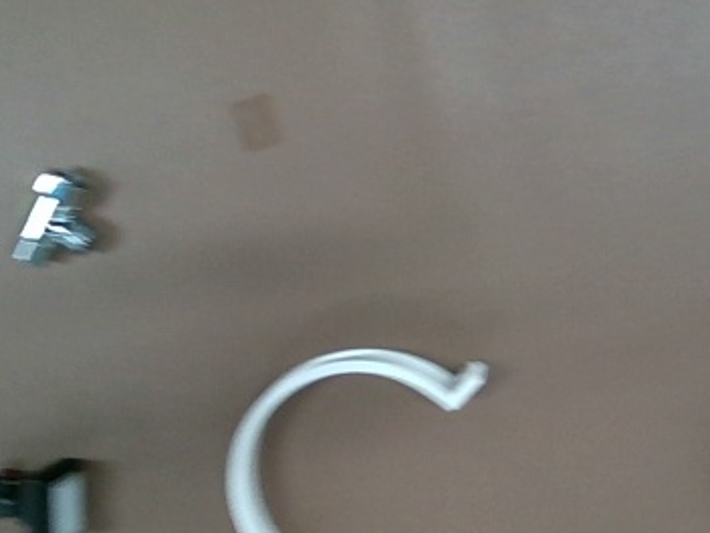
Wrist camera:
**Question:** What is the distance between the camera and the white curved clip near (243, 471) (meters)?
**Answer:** 0.479 m

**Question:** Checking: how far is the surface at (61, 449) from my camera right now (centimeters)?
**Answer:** 50.8 cm

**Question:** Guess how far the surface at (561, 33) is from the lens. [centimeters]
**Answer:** 42.7 cm

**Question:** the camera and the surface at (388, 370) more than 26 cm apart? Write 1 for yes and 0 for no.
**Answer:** 1

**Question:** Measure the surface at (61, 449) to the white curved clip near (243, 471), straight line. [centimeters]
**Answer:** 12.1 cm

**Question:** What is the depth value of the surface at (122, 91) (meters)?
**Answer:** 0.464 m

